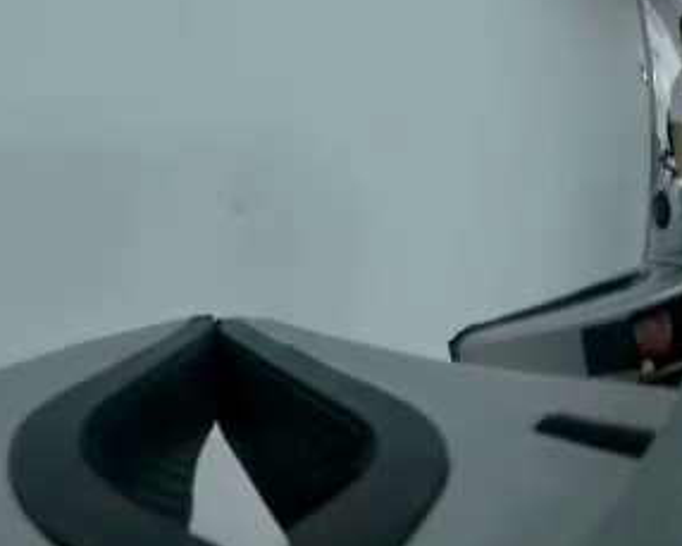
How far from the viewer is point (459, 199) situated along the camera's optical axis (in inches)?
36.03

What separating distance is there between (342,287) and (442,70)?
55.3cm

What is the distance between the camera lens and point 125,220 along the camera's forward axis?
47.4 centimetres

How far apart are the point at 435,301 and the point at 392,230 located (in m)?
0.24

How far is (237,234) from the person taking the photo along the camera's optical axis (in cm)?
59.0

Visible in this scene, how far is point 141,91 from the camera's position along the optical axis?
0.43m

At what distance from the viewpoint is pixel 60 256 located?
43.2 centimetres

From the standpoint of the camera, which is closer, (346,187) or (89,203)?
(89,203)

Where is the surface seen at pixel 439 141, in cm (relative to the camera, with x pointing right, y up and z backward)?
(24.2, 28.9, -83.1)

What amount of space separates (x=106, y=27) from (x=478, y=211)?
95.0 centimetres

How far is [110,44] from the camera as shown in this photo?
37.6cm

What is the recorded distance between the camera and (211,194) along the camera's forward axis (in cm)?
54.2

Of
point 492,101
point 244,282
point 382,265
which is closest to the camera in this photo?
point 244,282

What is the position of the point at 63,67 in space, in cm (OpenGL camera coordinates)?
(-38.7, 27.6, -34.7)

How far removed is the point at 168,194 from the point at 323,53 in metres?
0.39

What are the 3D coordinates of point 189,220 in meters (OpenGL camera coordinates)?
(-0.235, 0.075, -0.534)

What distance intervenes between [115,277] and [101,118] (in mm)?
252

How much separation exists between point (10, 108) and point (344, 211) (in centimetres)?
60.9

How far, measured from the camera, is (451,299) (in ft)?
3.23

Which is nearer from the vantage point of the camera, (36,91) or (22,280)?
(36,91)

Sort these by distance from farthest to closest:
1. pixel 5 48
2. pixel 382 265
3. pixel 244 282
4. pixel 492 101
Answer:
pixel 492 101
pixel 382 265
pixel 244 282
pixel 5 48

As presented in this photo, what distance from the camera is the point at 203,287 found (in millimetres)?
581

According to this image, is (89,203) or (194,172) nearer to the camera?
(89,203)
